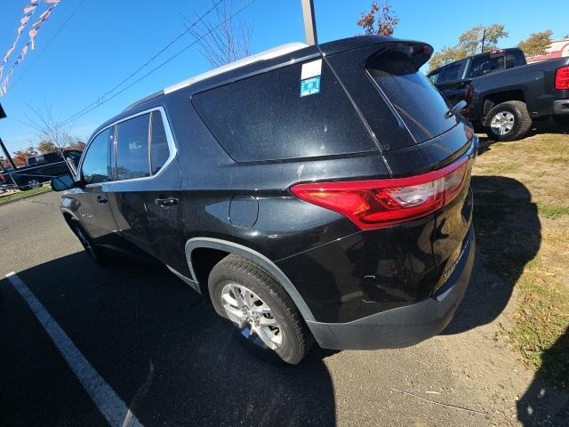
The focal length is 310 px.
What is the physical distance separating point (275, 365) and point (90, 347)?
5.71 feet

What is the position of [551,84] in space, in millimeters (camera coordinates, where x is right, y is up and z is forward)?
(4599, 2227, 5262)

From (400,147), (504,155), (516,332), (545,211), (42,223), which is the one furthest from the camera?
(42,223)

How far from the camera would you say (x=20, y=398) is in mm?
2297

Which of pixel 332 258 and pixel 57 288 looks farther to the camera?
pixel 57 288

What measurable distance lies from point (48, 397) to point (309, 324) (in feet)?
6.88

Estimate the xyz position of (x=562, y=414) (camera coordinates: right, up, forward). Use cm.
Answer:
(143, -103, 158)

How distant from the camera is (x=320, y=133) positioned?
1.46 metres

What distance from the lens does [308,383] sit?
78.8 inches

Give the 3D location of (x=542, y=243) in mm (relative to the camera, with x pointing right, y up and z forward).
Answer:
(2494, -288, 2951)

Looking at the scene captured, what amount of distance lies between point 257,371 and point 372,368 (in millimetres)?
789

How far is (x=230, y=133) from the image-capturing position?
1.79 metres

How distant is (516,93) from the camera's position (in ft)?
19.6

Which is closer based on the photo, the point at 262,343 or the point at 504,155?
the point at 262,343

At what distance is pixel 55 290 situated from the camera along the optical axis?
3.86m

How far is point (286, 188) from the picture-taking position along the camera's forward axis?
1.48 meters

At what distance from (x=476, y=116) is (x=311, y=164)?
6894 mm

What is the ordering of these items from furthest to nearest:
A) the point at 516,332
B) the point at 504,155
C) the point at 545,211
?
1. the point at 504,155
2. the point at 545,211
3. the point at 516,332

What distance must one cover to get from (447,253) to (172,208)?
1726mm

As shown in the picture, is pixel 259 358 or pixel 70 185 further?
pixel 70 185

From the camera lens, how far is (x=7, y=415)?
2182mm

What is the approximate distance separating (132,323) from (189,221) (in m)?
1.59

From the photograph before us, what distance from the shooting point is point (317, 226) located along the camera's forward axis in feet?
4.71
